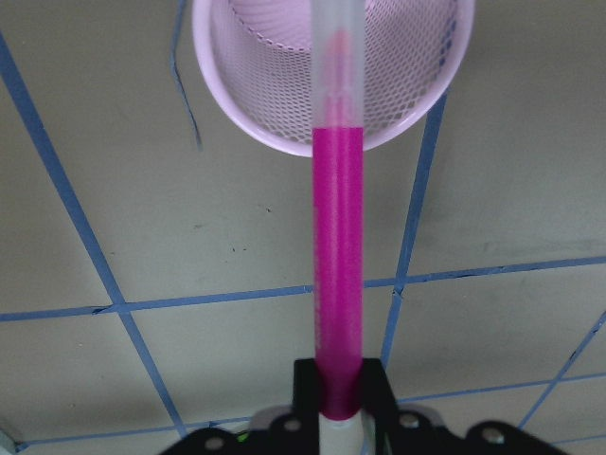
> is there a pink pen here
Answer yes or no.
yes
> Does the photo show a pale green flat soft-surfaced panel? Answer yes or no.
no
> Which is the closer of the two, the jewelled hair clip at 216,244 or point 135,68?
I don't see any jewelled hair clip in this image.
